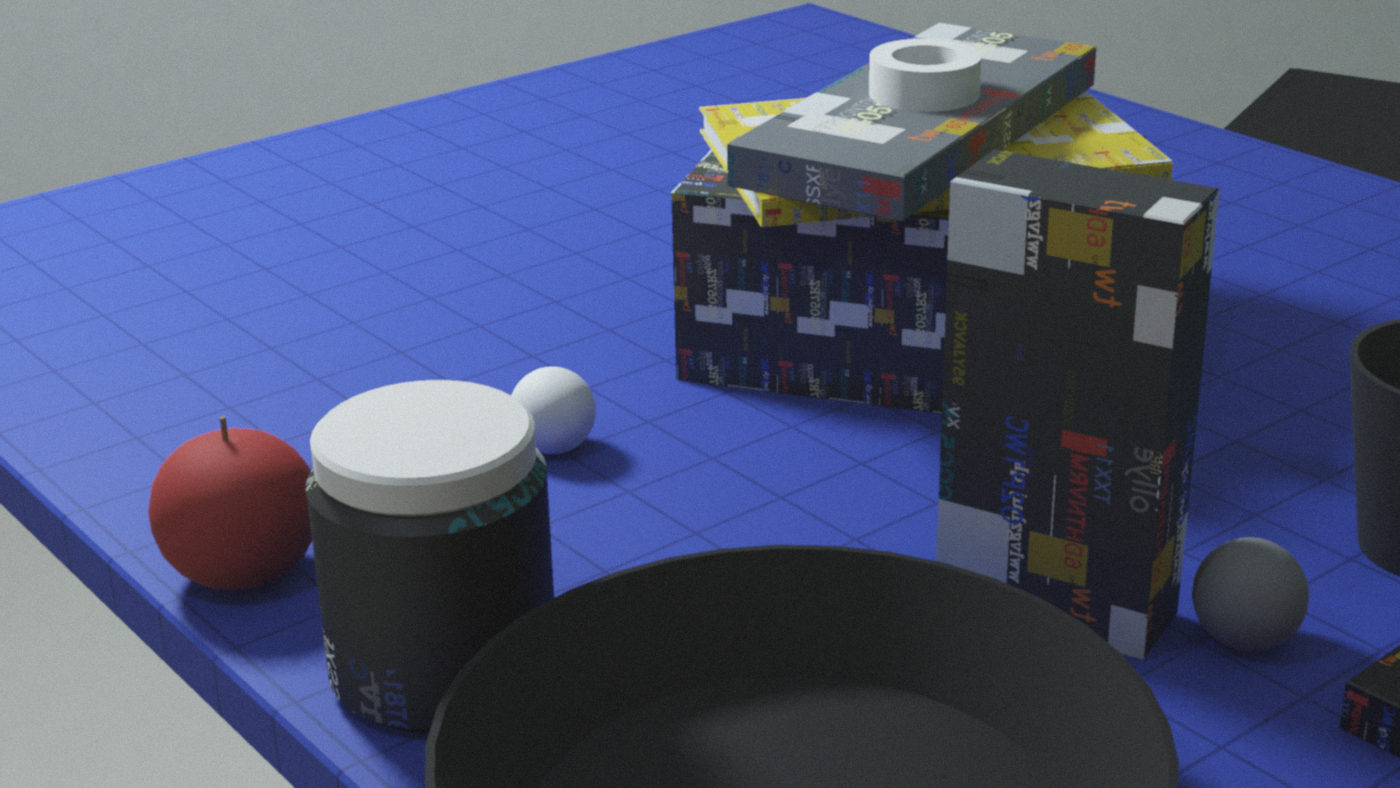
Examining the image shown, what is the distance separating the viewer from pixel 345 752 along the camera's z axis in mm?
734

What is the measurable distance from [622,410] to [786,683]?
24.4 cm

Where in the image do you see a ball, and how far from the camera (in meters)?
(1250, 594), 0.756 meters

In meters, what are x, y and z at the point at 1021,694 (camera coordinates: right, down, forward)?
(0.114, 0.106, 0.727)

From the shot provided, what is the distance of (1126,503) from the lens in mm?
752

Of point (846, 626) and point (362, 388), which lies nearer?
point (846, 626)

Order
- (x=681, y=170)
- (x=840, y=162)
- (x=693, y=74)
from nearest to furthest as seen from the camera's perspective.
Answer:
1. (x=840, y=162)
2. (x=681, y=170)
3. (x=693, y=74)

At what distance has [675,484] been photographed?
906mm

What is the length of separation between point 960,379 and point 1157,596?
11.1 cm

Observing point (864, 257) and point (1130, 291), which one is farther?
point (864, 257)

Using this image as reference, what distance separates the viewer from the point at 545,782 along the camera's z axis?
70.9 cm

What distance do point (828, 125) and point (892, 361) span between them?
4.50 inches

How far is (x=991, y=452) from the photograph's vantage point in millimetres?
774

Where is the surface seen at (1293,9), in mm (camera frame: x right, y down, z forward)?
(1095, -710, 3795)

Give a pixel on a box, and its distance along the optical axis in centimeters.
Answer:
(1074,385), 74.4 centimeters

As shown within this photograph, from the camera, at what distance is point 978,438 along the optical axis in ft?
2.542

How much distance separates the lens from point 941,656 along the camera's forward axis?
29.50 inches

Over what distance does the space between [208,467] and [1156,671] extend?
1.221 feet

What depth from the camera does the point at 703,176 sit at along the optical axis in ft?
3.191
